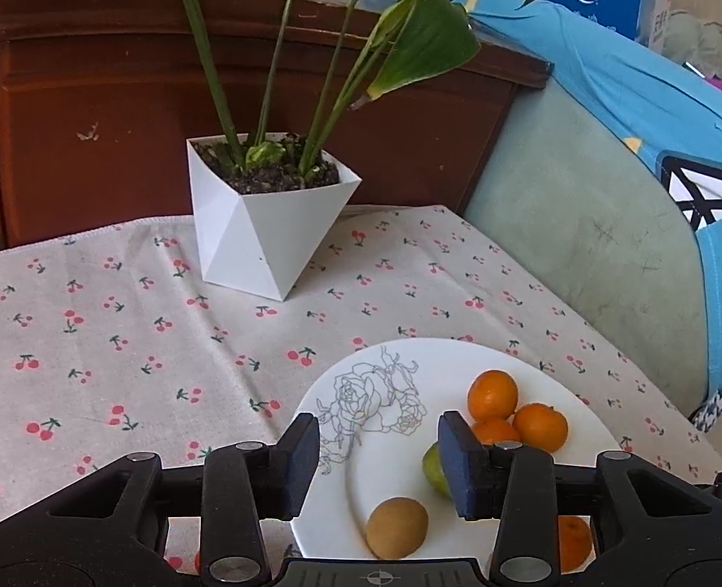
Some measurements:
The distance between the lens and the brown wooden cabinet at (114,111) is 26.7 cm.
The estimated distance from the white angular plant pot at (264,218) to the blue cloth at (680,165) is 33.0 cm.
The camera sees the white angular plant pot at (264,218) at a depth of 27.0 cm.
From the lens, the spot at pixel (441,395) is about 28.3 cm away.
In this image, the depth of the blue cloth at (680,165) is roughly 34.0 cm.
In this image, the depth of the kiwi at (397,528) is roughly 19.2 cm.
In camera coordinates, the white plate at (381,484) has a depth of 22.9 cm.
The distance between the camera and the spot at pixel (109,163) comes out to 28.9 cm.
